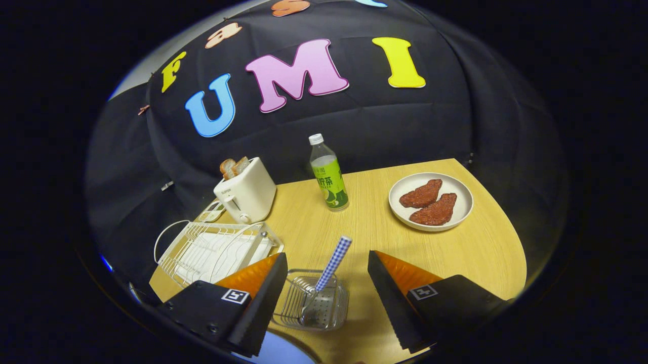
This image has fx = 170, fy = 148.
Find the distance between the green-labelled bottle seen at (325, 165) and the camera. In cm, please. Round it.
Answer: Approximately 33 cm.
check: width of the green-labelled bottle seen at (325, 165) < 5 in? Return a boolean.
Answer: True
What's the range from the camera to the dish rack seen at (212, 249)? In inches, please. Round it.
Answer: The dish rack seen at (212, 249) sits about 15 in away.
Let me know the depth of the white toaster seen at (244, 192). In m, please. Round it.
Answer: About 0.38 m from the camera.
